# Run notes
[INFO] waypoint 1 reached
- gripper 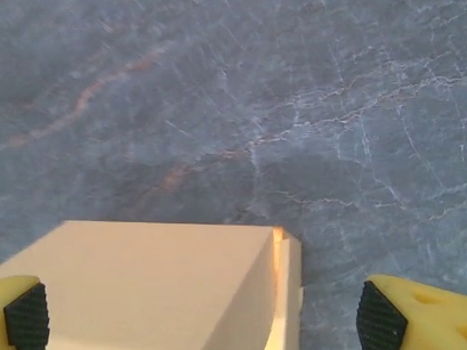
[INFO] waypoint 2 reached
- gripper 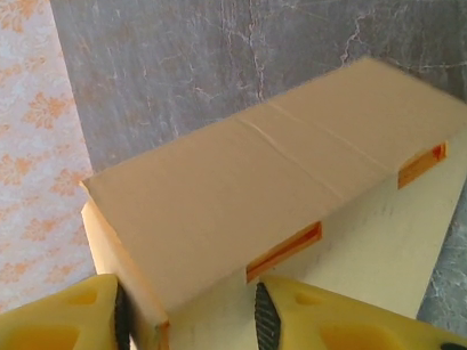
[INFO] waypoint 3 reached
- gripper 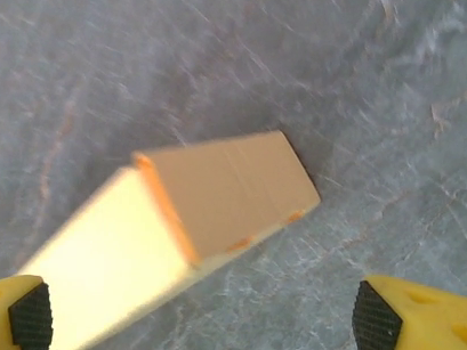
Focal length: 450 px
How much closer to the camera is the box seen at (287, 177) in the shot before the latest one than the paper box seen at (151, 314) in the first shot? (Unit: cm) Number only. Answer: 7.7
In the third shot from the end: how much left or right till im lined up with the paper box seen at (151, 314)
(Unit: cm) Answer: left by 2.0
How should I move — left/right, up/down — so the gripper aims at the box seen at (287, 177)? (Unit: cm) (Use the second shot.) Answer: right by 1.9, up by 2.0
